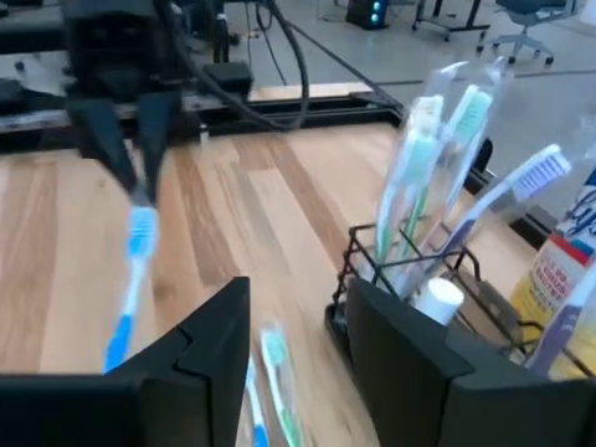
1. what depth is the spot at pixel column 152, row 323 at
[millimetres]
325mm
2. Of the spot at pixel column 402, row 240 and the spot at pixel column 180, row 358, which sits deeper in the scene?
The spot at pixel column 402, row 240
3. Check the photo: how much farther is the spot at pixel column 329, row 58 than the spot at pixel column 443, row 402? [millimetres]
3594mm
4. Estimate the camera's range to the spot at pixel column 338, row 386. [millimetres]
303mm
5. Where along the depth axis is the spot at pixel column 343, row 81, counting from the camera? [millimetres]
3248mm
